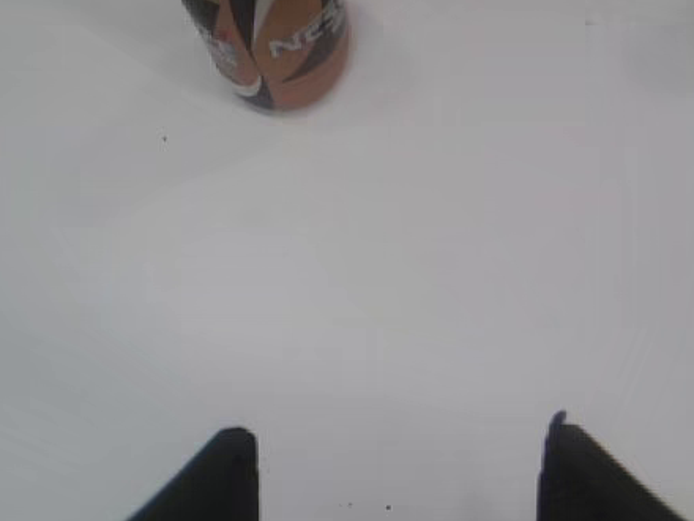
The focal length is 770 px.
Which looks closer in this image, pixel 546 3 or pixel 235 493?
pixel 235 493

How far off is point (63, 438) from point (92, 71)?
156 mm

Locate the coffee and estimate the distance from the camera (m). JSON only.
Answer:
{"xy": [265, 19], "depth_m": 0.259}

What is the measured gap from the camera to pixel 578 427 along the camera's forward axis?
307mm

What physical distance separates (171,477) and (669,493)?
0.197 meters

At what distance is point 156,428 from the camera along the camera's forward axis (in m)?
0.316

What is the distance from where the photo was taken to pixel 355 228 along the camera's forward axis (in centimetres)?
32.7

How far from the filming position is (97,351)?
12.70 inches

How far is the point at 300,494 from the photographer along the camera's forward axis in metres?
0.308

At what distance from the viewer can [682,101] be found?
1.078 ft

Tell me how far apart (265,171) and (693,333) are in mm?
189

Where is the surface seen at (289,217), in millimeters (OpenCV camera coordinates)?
(-24, -18, 329)

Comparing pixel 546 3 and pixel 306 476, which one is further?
pixel 546 3

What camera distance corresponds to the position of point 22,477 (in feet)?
1.033

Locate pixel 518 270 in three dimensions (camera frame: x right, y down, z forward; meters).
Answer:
(0.071, 0.004, 0.319)

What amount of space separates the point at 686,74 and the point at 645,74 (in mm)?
17

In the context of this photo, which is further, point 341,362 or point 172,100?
point 172,100

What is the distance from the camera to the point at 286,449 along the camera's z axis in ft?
1.021
